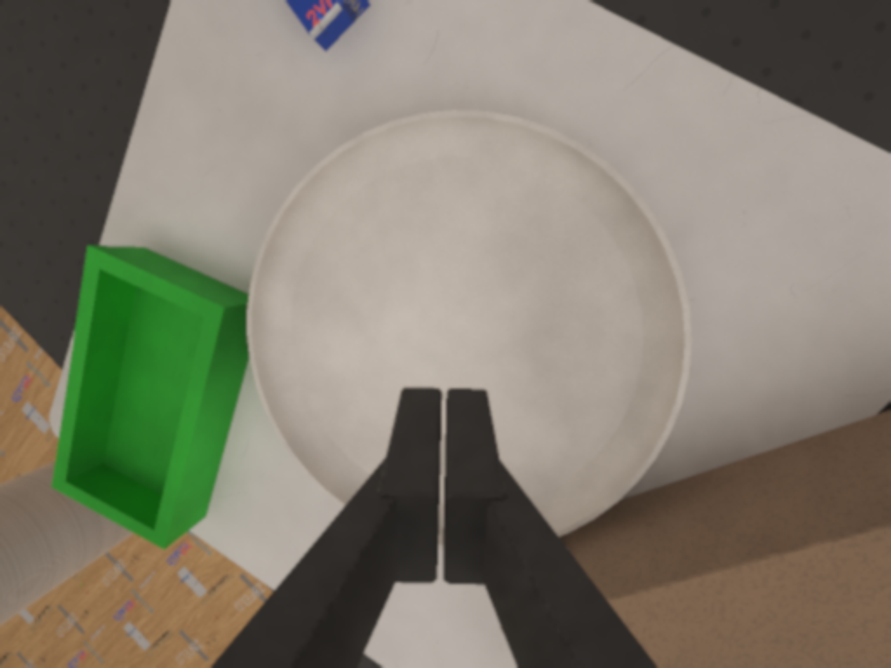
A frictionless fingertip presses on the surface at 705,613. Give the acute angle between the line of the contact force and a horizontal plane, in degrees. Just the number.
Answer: 90
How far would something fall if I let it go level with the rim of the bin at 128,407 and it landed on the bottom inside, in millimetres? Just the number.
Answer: 18
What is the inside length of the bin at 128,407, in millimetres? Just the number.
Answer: 106
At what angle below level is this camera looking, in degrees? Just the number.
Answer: 74
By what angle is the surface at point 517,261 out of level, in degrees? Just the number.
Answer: 0
